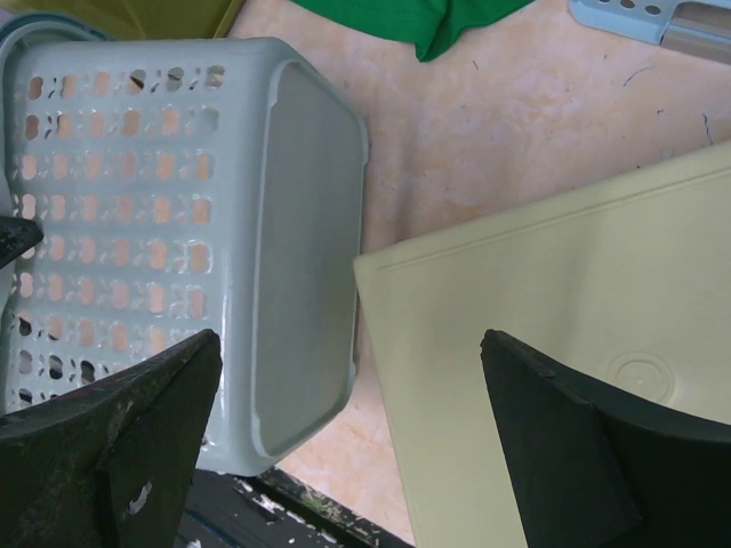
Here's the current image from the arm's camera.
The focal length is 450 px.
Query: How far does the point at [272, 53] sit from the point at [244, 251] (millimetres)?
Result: around 97 mm
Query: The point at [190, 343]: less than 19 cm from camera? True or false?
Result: true
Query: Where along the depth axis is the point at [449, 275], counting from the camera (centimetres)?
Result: around 24.5 cm
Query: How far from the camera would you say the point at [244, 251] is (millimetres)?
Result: around 208 mm
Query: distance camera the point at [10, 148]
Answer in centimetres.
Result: around 23.7 cm
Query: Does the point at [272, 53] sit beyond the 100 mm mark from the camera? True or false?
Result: true
